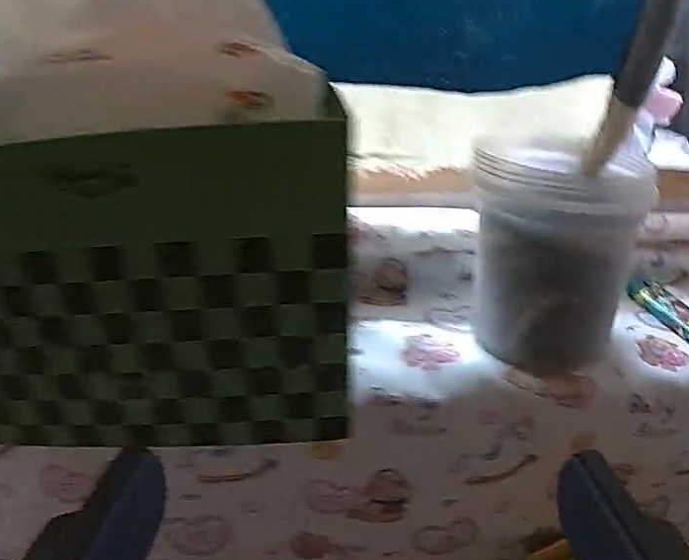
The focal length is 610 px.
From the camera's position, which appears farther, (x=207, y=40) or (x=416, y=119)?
(x=416, y=119)

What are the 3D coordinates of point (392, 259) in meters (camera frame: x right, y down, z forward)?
(0.028, -0.012, 0.361)

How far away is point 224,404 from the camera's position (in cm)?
23.4

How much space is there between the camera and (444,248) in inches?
14.25

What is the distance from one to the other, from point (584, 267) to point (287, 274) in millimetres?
145

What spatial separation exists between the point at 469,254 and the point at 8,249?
26.0 cm

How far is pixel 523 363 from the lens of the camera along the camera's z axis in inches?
11.59

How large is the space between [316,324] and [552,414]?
134 mm

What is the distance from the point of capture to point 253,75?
7.87 inches

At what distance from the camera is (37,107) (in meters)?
0.19

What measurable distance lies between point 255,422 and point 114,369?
2.37 inches

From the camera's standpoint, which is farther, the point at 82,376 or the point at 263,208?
the point at 82,376

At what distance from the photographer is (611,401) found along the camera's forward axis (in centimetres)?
27.8

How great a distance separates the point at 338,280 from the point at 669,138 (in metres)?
0.40

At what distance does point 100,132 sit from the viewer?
182 mm

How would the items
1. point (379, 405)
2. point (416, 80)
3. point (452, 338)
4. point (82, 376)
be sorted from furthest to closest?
point (452, 338), point (416, 80), point (379, 405), point (82, 376)

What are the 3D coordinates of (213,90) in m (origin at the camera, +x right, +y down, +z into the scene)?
(-0.045, -0.065, 0.197)

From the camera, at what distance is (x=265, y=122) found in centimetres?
18.8

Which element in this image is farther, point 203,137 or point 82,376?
point 82,376

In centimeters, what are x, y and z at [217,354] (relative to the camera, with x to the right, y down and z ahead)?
(-4.8, 2.8, 22.3)

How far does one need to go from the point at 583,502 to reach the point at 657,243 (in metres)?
0.34

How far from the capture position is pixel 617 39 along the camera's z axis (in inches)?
9.80

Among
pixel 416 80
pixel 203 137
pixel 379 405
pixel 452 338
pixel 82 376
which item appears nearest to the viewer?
pixel 203 137
